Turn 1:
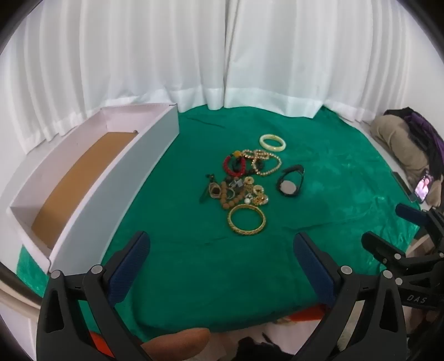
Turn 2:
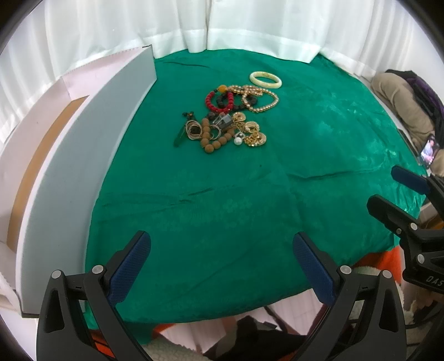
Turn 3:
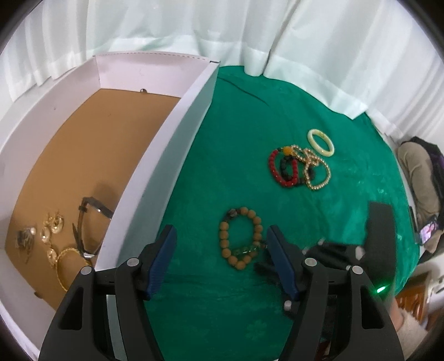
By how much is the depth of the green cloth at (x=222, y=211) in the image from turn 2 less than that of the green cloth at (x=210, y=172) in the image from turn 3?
2.5 in

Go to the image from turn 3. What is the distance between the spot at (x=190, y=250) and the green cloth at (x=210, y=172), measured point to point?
~4.7 in

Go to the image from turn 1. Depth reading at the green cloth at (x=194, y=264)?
~9.8 in

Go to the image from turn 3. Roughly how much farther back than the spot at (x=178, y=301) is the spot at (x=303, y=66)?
~10.2 in

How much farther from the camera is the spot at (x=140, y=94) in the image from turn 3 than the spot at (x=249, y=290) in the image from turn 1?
3.9 in

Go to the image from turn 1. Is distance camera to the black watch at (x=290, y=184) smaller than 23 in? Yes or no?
Yes

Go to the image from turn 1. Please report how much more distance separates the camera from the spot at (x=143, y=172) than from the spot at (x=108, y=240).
~3.9 in

